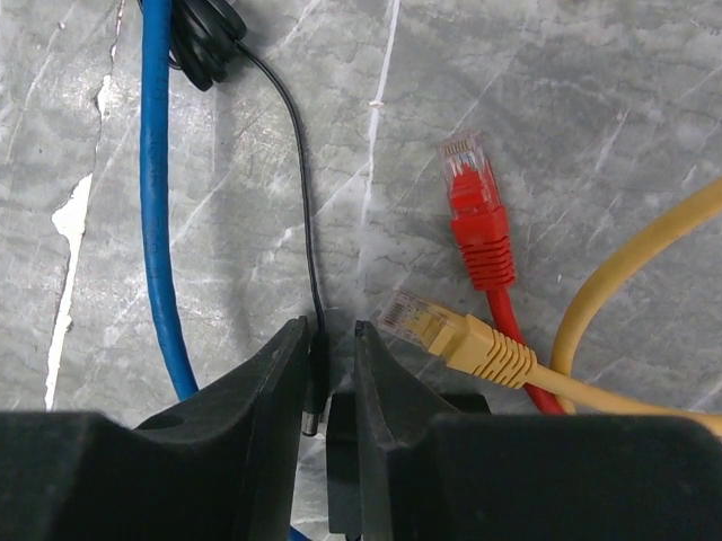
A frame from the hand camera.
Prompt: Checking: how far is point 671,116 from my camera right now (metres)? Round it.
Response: 0.13 m.

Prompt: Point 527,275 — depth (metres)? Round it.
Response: Looks like 0.15 m.

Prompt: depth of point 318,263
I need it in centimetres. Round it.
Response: I'd estimate 15 cm.

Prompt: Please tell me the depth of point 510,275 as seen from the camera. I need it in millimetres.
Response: Around 142 mm.

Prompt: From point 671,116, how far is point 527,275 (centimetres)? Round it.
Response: That's roughly 6 cm.

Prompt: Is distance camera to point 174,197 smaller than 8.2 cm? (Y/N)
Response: N

